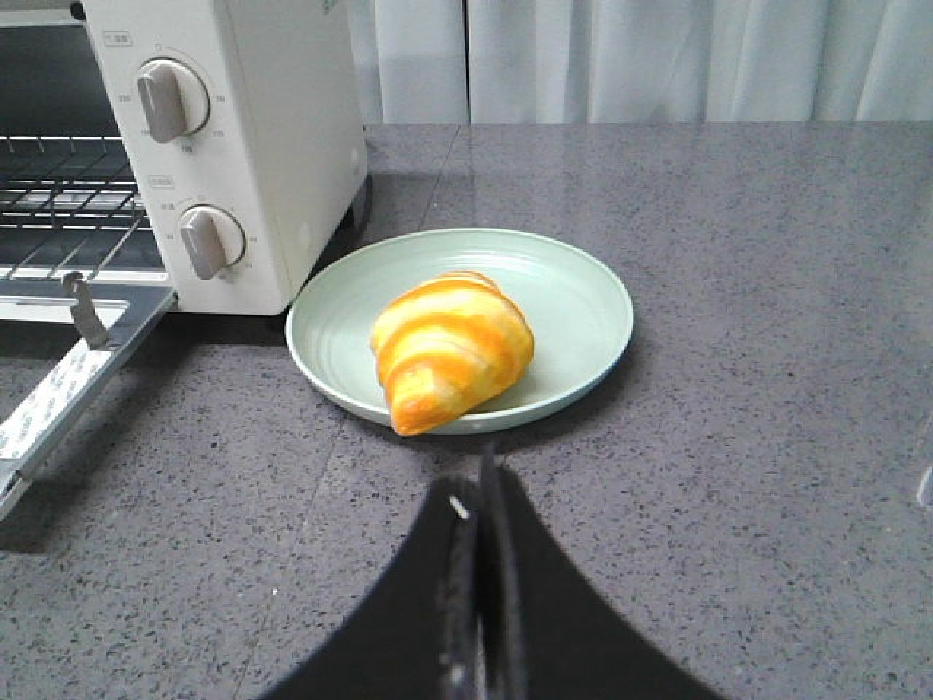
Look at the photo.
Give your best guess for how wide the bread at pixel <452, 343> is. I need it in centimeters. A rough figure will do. approximately 8 centimeters
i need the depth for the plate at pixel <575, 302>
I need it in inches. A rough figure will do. approximately 17 inches
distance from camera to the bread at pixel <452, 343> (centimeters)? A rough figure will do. approximately 33 centimeters
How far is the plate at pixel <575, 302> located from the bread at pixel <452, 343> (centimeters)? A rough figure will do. approximately 14 centimeters
